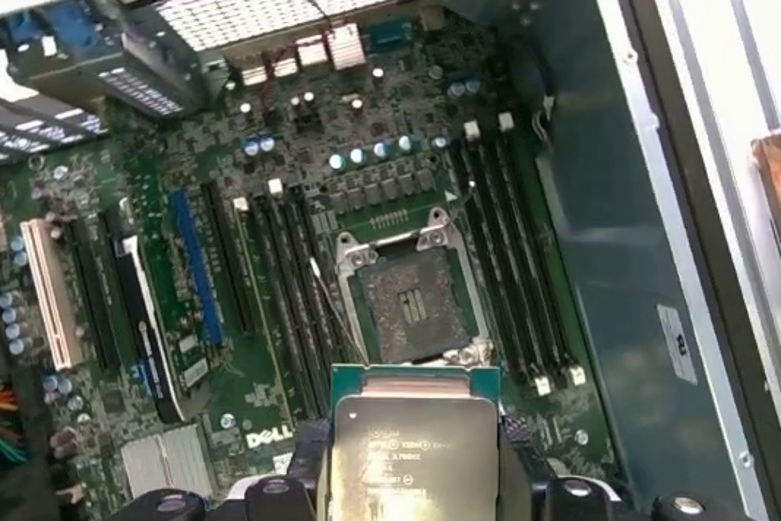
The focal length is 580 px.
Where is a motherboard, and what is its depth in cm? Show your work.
Position in the image: (348, 212)
Opposite edges: (14, 362), (553, 237)
Apparent size = sqrt((553 - 14)**2 + (362 - 237)**2) = 553 px
True size ~ 31.7 cm
Distance = focal length * true size / apparent size = 580 * 31.7 / 553 = 33.2 cm
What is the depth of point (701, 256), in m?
0.189
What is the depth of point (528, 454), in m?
0.131
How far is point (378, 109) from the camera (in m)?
0.342
